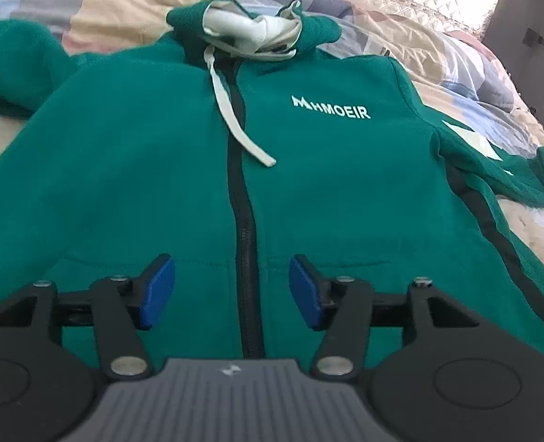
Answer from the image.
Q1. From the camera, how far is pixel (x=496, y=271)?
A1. About 30.5 cm.

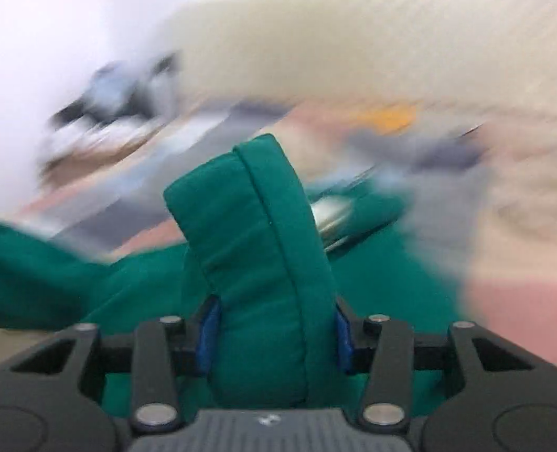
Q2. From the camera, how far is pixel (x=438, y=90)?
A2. About 99.7 cm.

